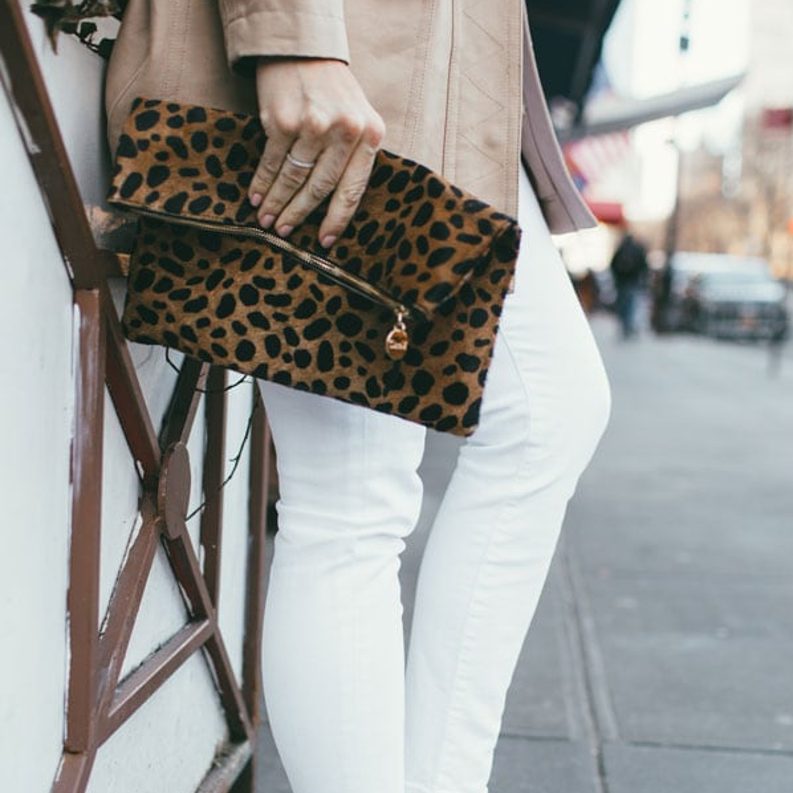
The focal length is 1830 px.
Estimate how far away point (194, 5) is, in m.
1.371
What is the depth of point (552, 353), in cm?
153.3
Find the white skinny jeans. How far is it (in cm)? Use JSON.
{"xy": [460, 580], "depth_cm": 156.8}
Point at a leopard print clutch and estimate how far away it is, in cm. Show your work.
Location: (304, 291)
Endpoints: (112, 192), (493, 344)
Apparent span = √((493 − 112)² + (344 − 192)²) = 410 px
Real span ≈ 30.0 cm
Distance from the camera = focal length × real span ÷ apparent span = 1830 × 30.0 ÷ 410 = 133.9 cm
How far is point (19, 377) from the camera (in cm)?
126.3
